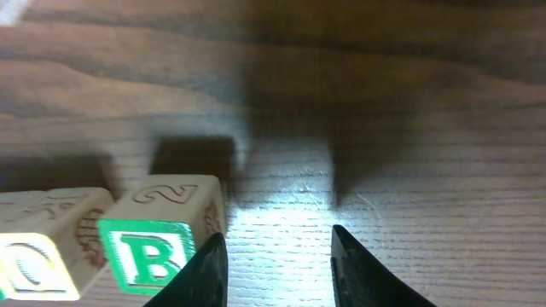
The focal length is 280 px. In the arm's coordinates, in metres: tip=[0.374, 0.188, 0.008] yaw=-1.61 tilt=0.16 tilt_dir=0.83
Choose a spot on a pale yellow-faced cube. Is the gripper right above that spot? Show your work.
Pale yellow-faced cube: pixel (52, 251)
Going straight down, the gripper lands at: (275, 225)
Gap right in the picture: about -0.070 m
Gap up in the picture: about 0.003 m
Picture right, in the arm's axes = (cos(yaw), sin(yaw)) = (cos(-1.61), sin(-1.61)) = (-0.039, -0.999)
Picture up, in the arm's axes = (-sin(yaw), cos(yaw)) = (0.999, -0.039)
Move = gap right * picture right + gap up * picture up = -0.070 * (-0.039, -0.999) + 0.003 * (0.999, -0.039) = (0.006, 0.070) m
Goal = tip + move = (0.374, 0.188) + (0.006, 0.070) = (0.380, 0.258) m
Length of the move = sqrt(0.006^2 + 0.070^2) = 0.070 m
Lined up (within 0.02 m)? 0.070 >= 0.02, so no
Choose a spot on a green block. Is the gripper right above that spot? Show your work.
Green block: pixel (148, 246)
Going straight down, the gripper lands at: (275, 225)
Gap right in the picture: about -0.035 m
Gap up in the picture: about 0.009 m (measured in the arm's xy plane; from this camera angle, the point appears below the landing spot)
Picture right, in the arm's axes = (cos(yaw), sin(yaw)) = (cos(-1.61), sin(-1.61)) = (-0.039, -0.999)
Picture up, in the arm's axes = (-sin(yaw), cos(yaw)) = (0.999, -0.039)
Move = gap right * picture right + gap up * picture up = -0.035 * (-0.039, -0.999) + 0.009 * (0.999, -0.039) = (0.010, 0.035) m
Goal = tip + move = (0.374, 0.188) + (0.010, 0.035) = (0.384, 0.223) m
Length of the move = sqrt(0.010^2 + 0.035^2) = 0.036 m
Lined up (within 0.02 m)? 0.036 >= 0.02, so no
